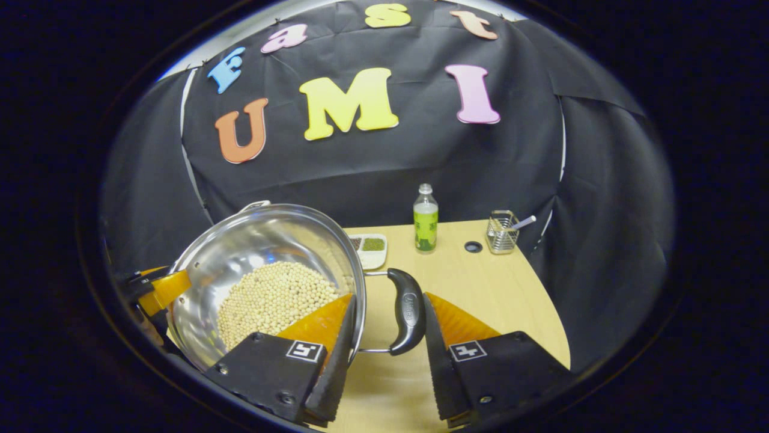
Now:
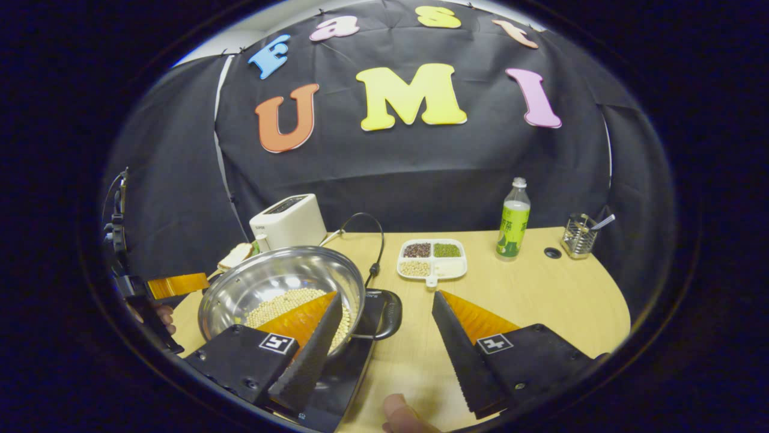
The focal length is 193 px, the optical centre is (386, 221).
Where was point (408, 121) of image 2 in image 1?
[345, 129]
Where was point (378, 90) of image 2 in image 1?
[318, 101]
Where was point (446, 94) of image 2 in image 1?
[380, 100]
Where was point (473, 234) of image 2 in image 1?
[401, 228]
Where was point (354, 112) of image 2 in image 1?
[298, 123]
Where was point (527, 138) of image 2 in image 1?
[460, 136]
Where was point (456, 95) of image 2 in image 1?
[390, 99]
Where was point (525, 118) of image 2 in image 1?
[457, 116]
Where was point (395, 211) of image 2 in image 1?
[339, 208]
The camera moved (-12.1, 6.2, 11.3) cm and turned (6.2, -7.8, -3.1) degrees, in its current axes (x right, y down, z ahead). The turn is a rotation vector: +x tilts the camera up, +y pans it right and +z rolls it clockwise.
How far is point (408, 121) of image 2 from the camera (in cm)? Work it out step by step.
Match in image 1: (345, 129)
Lens distortion: too large to triangulate
Depth by eye ≈ 58.1 cm
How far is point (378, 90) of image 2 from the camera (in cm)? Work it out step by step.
Match in image 1: (318, 101)
Lens distortion: too large to triangulate
Depth by eye ≈ 54.8 cm
